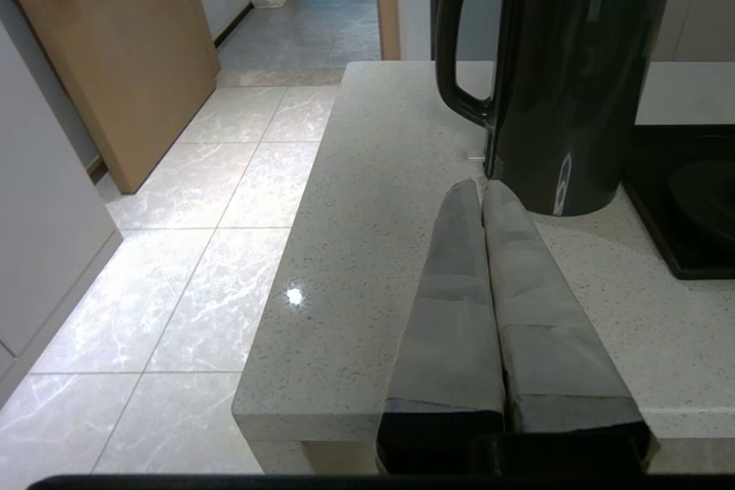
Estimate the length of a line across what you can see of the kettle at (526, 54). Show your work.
True size ~ 18.4 cm
Edge pixels: (436, 25), (641, 92)
Apparent size = sqrt((641 - 436)**2 + (92 - 25)**2) = 216 px
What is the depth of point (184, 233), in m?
1.808
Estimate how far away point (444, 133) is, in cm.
60.7
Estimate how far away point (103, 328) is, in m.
1.472
